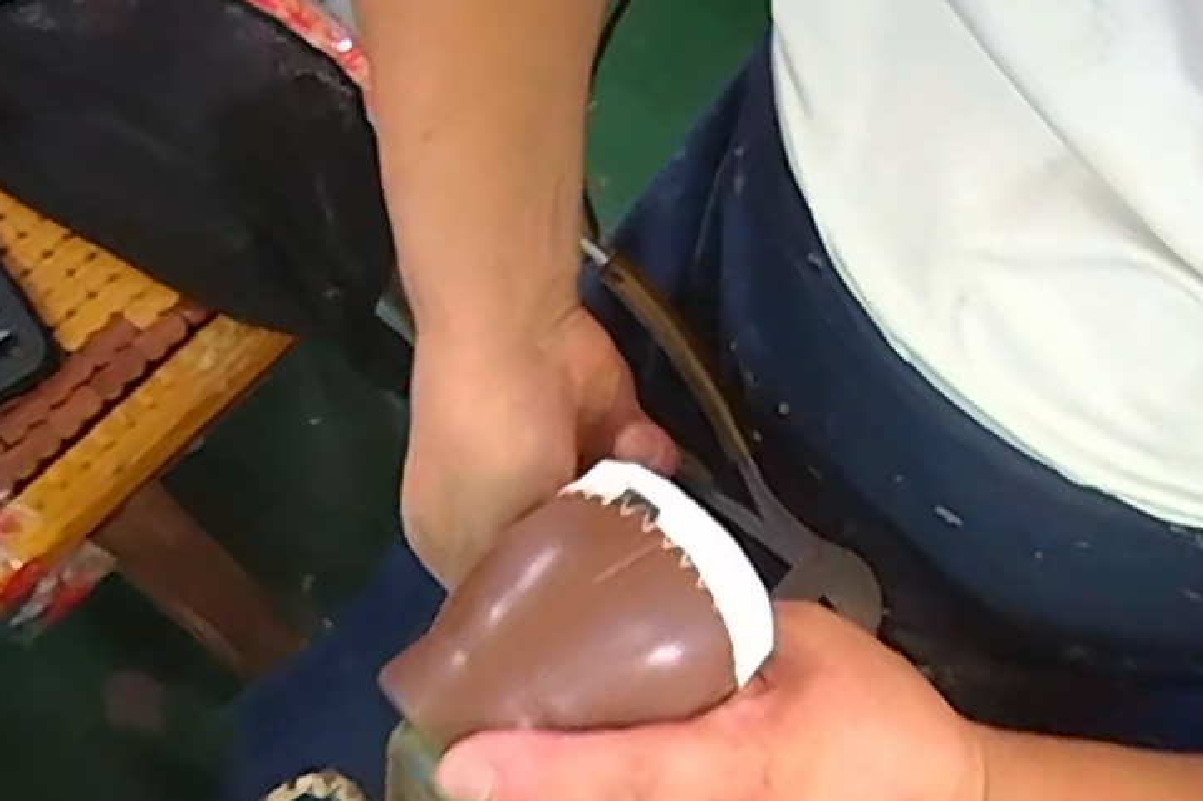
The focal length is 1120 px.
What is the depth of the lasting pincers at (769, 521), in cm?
45.3
